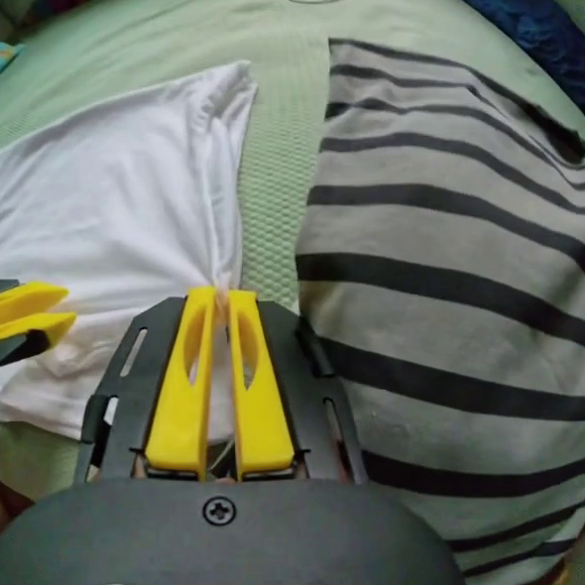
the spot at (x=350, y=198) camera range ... 5.1 in
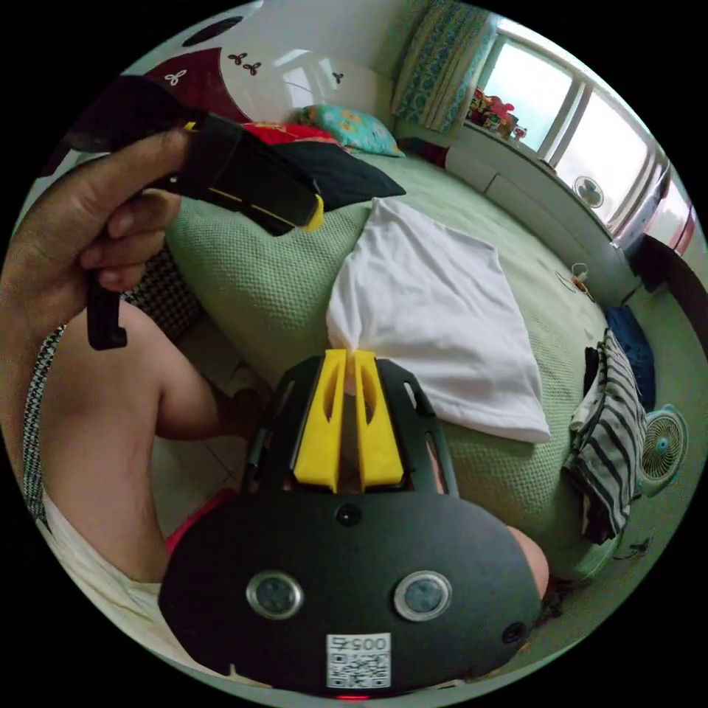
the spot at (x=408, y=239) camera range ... 12.2 in
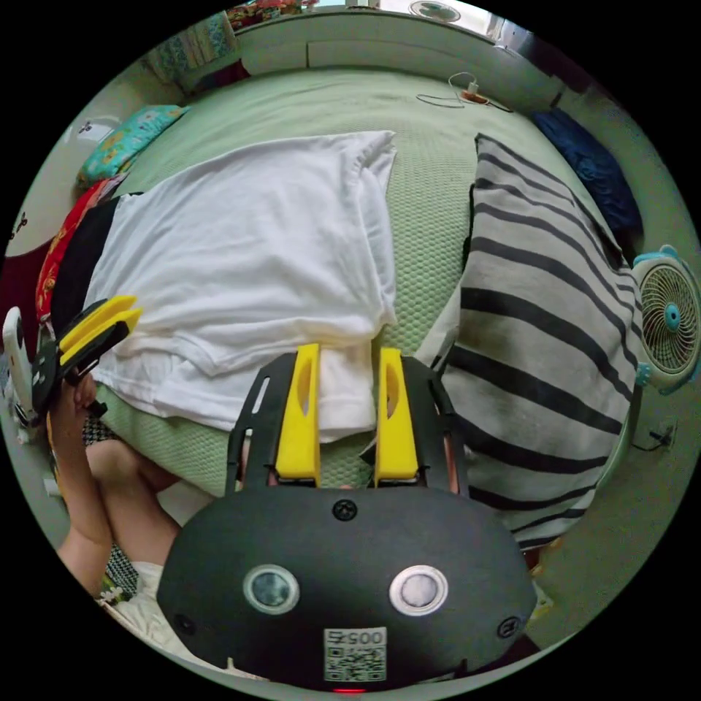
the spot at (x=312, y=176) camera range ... 8.3 in
